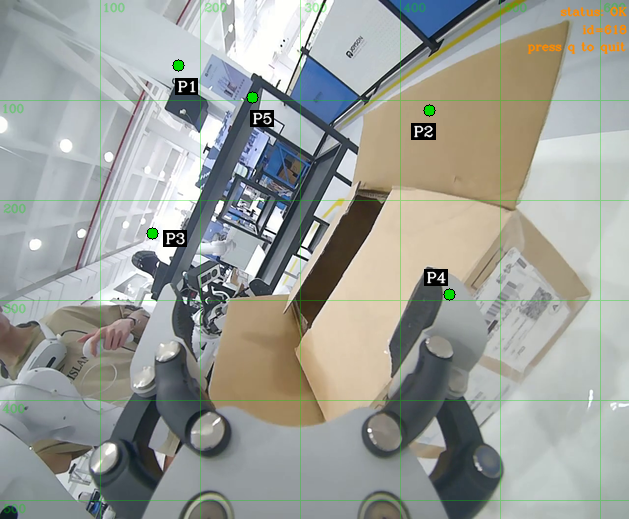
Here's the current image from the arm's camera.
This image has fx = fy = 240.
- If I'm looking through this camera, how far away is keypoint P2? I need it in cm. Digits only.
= 22
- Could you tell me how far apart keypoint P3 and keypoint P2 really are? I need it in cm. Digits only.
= 653
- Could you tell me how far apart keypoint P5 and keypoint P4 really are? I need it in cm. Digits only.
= 85
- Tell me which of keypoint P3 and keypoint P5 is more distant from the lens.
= keypoint P3
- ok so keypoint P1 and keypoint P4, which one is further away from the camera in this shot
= keypoint P1
